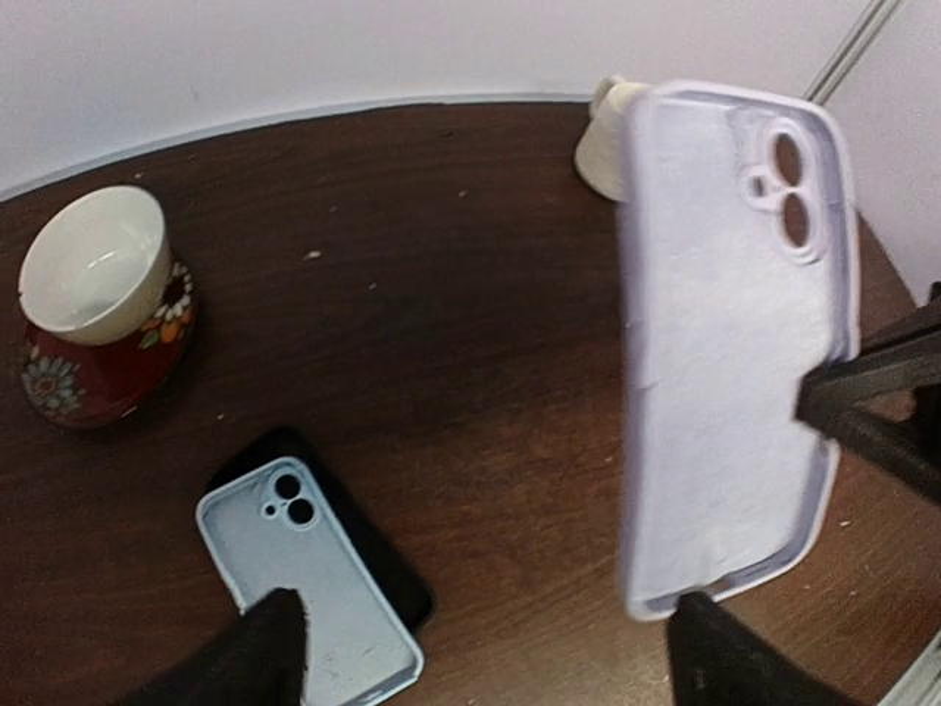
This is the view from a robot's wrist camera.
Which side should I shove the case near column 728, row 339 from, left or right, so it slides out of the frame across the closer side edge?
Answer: left
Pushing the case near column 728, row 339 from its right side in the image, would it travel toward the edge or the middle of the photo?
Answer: the middle
